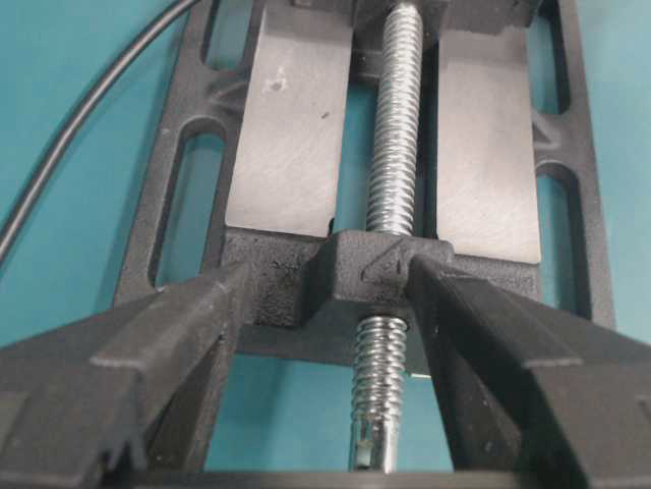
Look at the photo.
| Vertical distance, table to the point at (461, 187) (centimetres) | 3.2 |
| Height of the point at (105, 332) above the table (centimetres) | 13.6 |
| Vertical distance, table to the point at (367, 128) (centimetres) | 0.0 |
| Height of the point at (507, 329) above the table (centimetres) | 13.8 |
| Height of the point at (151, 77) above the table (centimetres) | 0.0 |
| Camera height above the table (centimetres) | 21.3 |
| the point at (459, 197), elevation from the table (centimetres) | 3.2 |
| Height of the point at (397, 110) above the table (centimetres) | 4.7 |
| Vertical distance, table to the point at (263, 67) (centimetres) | 3.1 |
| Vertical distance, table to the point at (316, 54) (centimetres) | 3.1 |
